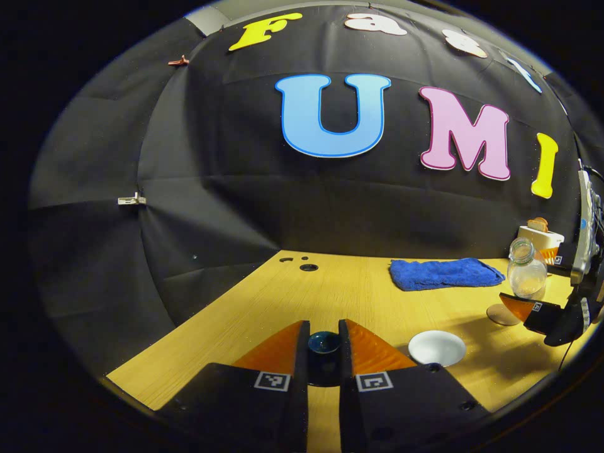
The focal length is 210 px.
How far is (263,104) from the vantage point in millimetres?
505

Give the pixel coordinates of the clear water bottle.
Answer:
[526,270]

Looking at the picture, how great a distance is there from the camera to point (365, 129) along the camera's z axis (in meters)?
0.472

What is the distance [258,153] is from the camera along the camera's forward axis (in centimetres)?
57.2

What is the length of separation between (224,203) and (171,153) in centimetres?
29.5

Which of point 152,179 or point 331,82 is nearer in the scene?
point 331,82

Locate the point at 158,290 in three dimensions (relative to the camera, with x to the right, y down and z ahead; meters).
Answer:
(-0.510, 0.245, 0.540)

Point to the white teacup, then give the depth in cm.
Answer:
[436,348], 17.7 cm

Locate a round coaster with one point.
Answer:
(502,314)

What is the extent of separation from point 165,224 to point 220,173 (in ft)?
0.908

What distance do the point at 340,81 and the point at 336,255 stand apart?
2.095 ft

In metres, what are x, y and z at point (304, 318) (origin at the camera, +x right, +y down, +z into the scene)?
(0.001, 0.191, 0.337)

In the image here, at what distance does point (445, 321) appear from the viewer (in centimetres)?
26.3

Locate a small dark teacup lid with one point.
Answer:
[323, 343]

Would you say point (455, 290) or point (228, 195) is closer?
point (455, 290)

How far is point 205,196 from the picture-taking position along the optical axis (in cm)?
64.5

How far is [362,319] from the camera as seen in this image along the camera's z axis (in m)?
0.323

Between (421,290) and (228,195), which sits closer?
(421,290)

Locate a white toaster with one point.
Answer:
[541, 238]

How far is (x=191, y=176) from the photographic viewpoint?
61.1cm

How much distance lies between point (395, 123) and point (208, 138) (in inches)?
23.40

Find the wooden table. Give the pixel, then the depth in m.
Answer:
[269,308], 0.368 m

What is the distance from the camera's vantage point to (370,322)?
1.014ft
